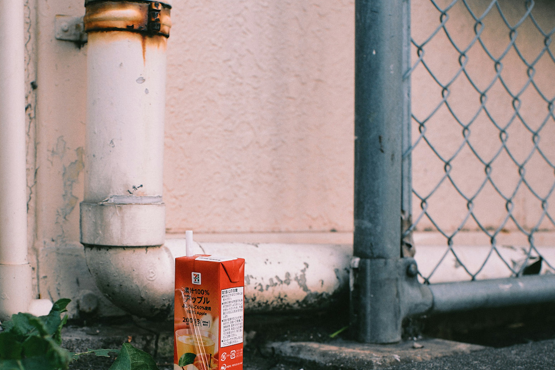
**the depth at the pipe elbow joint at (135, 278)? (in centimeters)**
98.5 centimeters

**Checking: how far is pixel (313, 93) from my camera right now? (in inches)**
46.9 inches

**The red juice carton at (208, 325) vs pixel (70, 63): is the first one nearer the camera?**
yep

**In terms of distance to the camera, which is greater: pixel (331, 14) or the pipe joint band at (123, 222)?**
pixel (331, 14)

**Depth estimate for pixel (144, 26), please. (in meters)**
0.958 meters

